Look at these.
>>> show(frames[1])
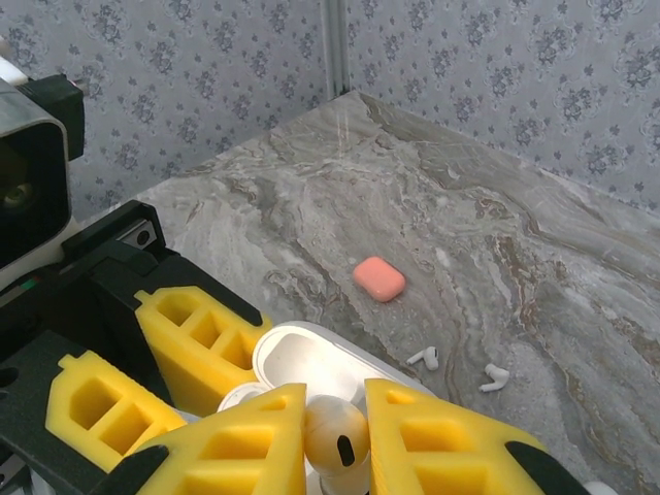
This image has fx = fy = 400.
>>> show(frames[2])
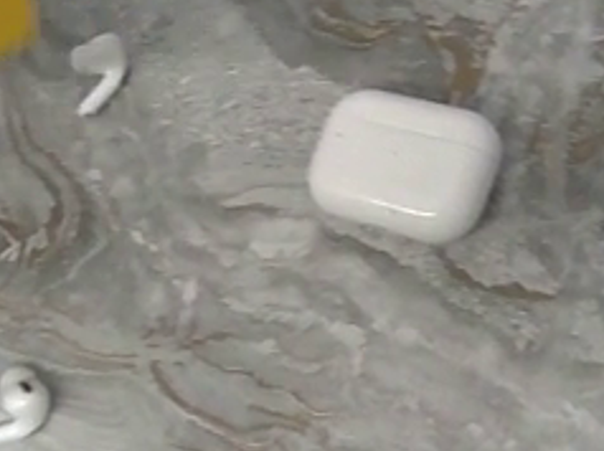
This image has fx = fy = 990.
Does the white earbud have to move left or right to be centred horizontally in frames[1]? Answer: left
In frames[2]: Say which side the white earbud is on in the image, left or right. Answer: left
